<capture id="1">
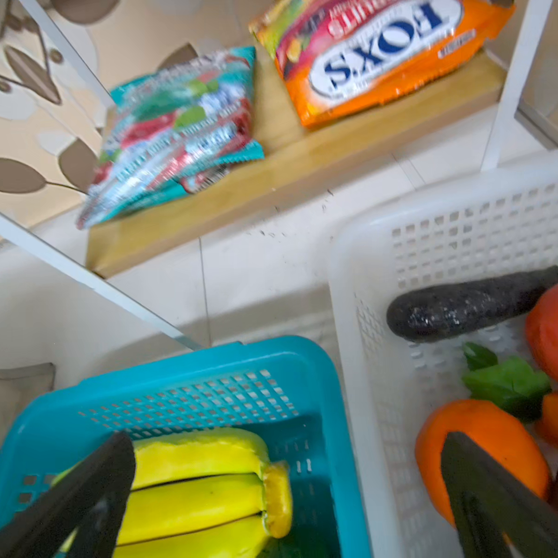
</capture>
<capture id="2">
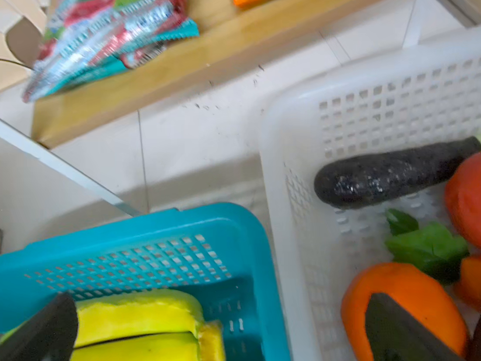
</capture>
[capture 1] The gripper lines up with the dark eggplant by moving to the right.
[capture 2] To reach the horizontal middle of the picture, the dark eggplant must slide left.
